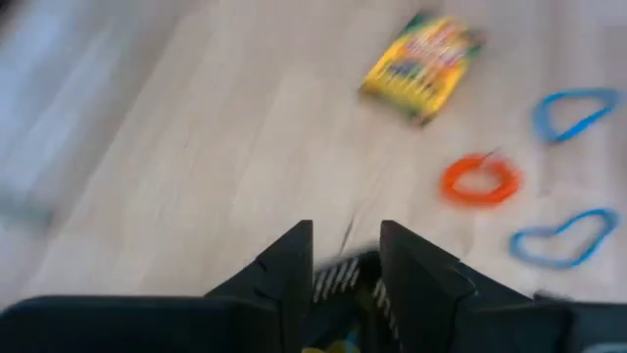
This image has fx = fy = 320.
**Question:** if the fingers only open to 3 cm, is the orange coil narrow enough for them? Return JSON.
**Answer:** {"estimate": false}

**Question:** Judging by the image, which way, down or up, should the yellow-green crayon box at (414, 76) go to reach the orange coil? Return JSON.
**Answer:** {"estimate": "down"}

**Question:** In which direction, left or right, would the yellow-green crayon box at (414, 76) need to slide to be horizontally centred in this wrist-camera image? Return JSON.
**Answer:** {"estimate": "left"}

